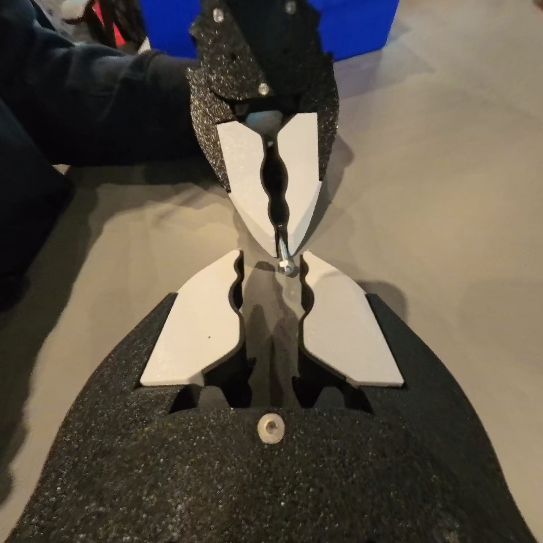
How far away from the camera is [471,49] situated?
0.893ft

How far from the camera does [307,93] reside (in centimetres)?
13.9

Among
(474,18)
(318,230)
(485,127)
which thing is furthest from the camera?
(474,18)

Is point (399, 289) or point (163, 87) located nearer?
point (399, 289)

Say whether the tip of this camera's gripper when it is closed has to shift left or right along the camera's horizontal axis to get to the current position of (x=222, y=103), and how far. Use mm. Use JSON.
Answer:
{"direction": "left", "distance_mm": 30}

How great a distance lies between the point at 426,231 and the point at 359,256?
5.5 cm

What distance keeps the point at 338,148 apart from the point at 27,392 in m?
0.313

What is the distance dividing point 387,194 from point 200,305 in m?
0.179

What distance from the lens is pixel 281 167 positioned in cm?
15.5

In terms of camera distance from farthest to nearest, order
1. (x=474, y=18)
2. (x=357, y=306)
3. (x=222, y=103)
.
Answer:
1. (x=474, y=18)
2. (x=222, y=103)
3. (x=357, y=306)

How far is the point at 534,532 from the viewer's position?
0.098 metres

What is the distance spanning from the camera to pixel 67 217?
0.224 metres

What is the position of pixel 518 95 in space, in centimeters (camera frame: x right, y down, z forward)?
(24.4, -17.4, 22.5)

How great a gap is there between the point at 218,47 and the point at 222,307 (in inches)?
5.75

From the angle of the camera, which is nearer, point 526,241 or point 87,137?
point 526,241

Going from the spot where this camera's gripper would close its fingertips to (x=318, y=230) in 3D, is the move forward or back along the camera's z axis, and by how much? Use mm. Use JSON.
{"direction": "forward", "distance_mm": 40}

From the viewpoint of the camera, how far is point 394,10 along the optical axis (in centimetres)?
26.3

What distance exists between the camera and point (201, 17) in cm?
12.4

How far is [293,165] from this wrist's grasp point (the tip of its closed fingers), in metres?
0.061

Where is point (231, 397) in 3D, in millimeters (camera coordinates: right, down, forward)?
(-24, 75, 136)

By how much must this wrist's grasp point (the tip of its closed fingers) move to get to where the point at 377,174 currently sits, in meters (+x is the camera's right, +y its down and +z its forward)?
(0.094, -0.076, 0.059)

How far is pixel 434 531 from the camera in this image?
36 millimetres

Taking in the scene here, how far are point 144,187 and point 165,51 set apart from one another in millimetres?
178

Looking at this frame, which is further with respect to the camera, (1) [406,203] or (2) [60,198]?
(2) [60,198]

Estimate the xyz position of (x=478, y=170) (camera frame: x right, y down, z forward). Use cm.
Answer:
(17.3, -8.4, 19.0)

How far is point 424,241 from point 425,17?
0.386 metres

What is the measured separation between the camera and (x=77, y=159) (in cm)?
25.0
